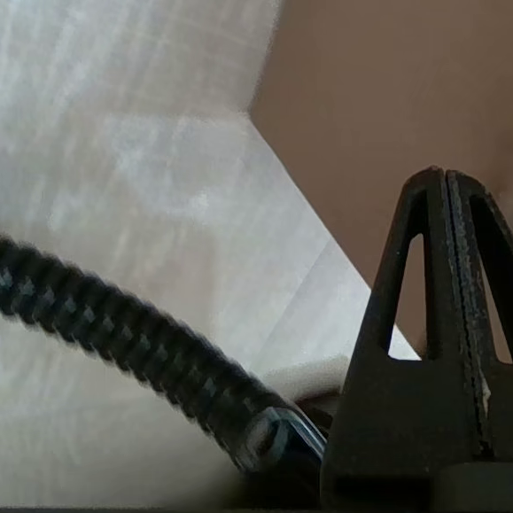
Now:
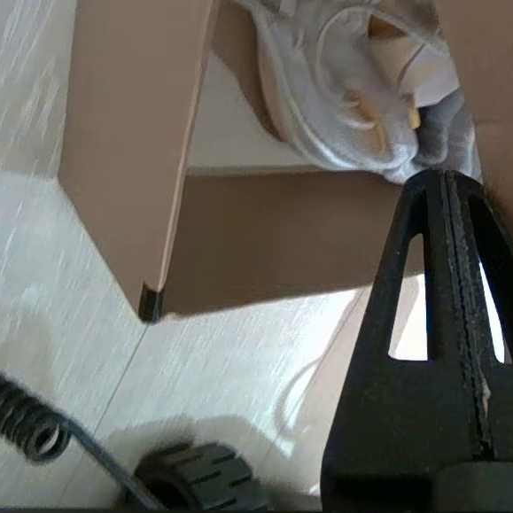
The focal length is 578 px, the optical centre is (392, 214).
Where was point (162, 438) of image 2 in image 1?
[316, 381]
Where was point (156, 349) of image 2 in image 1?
[327, 282]
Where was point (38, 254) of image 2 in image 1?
[214, 147]
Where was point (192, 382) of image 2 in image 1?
[357, 319]
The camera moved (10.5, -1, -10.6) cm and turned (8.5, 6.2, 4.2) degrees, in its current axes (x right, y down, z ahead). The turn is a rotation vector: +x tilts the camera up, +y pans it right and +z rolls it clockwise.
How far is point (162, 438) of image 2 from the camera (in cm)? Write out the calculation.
Match in image 1: (316, 381)
Lens distortion: small
Without the rotation = (316, 381) rotated by (-8.5, -6.2, -4.2) degrees = (262, 491)
Disparity in x = 262 - 162 = 100 px
Pixels from centre = 262 - 392 = -130 px
Depth = (focal length × move right - pixels from centre × move ahead) / disparity = (578 × 10.5 - (-130) × (-10.6)) / 100 = (6069 - 1378) / 100 = 4691 / 100 = 46.9 cm
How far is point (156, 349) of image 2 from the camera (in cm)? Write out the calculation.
Match in image 1: (327, 282)
Lens distortion: small
Without the rotation = (327, 282) rotated by (-8.5, -6.2, -4.2) degrees = (268, 380)
Disparity in x = 268 - 156 = 112 px
Pixels from centre = 268 - 392 = -124 px
Depth = (focal length × move right - pixels from centre × move ahead) / disparity = (578 × 10.5 - (-124) × (-10.6)) / 112 = (6069 - 1314.4) / 112 = 4754.6 / 112 = 42.5 cm
